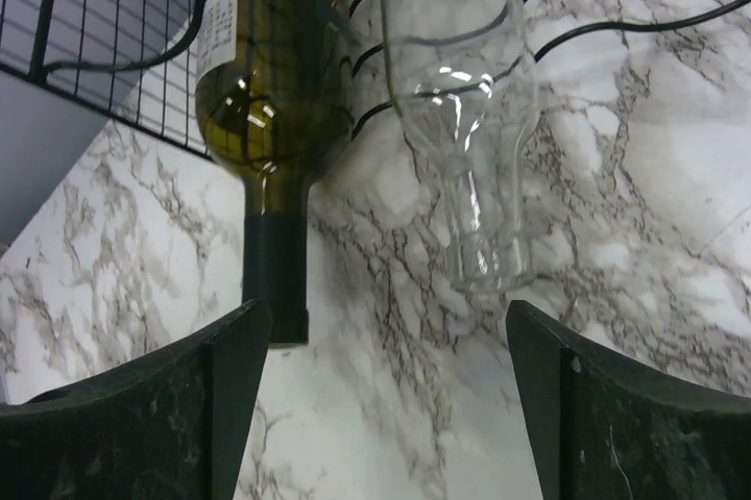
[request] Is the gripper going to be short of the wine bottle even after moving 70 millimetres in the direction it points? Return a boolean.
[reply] True
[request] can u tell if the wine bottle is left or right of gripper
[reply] Left.
